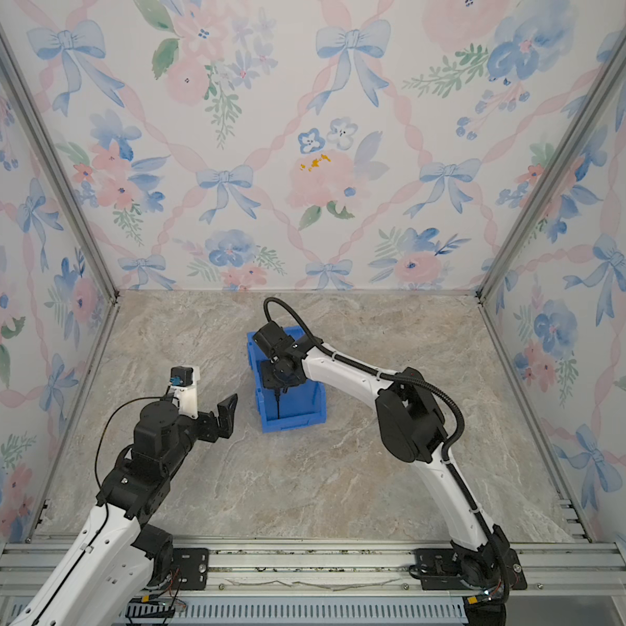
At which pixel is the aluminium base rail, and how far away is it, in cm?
(238, 568), 76.9 cm
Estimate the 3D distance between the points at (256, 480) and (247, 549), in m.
0.135
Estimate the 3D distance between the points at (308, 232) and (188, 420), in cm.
64.7
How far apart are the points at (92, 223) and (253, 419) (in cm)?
69.2
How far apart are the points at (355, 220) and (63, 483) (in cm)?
96.4
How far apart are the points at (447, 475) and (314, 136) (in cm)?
75.9
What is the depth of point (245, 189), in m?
0.996
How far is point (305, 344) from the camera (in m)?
0.755
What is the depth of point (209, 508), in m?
0.829
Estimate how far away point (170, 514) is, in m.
0.825
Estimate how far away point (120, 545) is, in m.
0.518
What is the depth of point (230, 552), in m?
0.786
